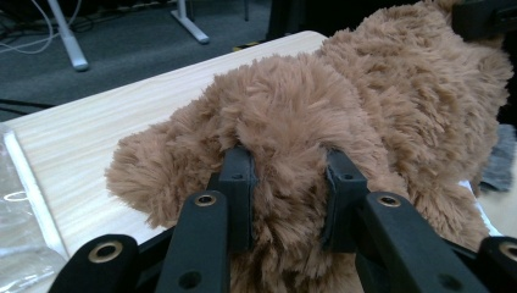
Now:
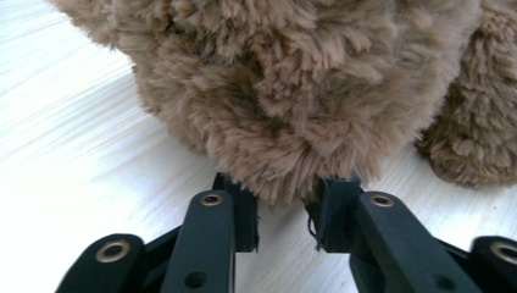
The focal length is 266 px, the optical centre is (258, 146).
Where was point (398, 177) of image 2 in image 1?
out of view
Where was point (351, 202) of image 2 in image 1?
on the gripper
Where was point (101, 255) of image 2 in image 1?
on the gripper
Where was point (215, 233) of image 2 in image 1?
on the gripper
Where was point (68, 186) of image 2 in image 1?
out of view
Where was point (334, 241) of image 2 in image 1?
on the gripper
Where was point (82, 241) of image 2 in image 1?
out of view
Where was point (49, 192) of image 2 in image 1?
out of view
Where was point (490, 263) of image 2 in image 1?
on the gripper
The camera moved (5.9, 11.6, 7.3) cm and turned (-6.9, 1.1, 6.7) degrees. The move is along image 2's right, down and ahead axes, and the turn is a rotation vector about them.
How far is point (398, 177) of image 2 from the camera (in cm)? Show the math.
Same point in image 1: out of view, so can't triangulate
Depth by eye ≈ 14.9 cm
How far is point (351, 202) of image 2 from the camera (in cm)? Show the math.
Same point in image 1: it moves with the camera, so can't triangulate
Depth by eye ≈ 8.0 cm
